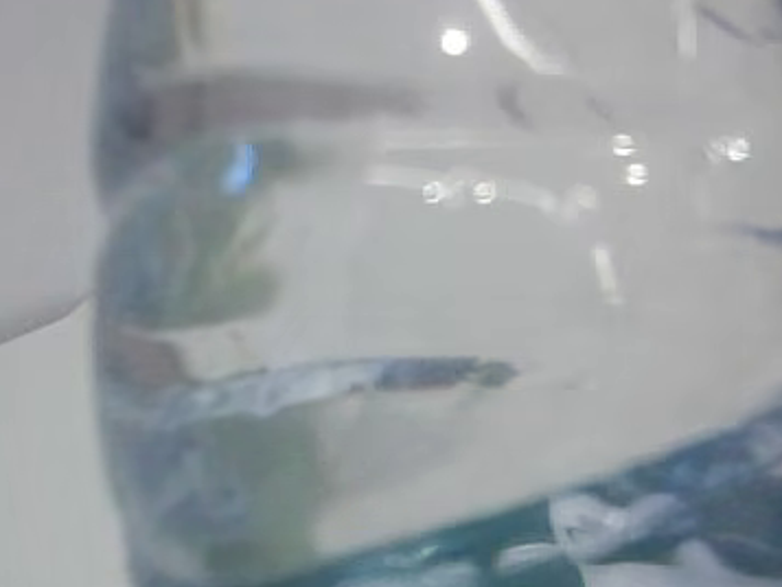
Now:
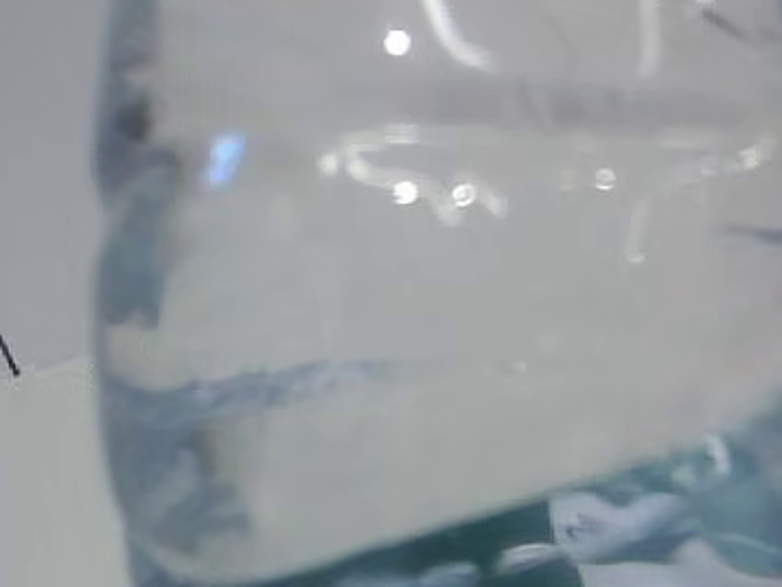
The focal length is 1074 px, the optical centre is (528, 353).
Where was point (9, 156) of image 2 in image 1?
out of view
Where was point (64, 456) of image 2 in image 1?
out of view
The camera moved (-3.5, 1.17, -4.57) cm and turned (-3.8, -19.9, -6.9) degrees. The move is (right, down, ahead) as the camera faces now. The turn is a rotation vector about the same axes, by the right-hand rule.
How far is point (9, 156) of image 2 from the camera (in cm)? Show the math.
In image 1: out of view, so can't triangulate
Estimated depth ≈ 84.7 cm
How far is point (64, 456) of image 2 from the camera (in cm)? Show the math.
In image 1: out of view, so can't triangulate
Estimated depth ≈ 82.7 cm
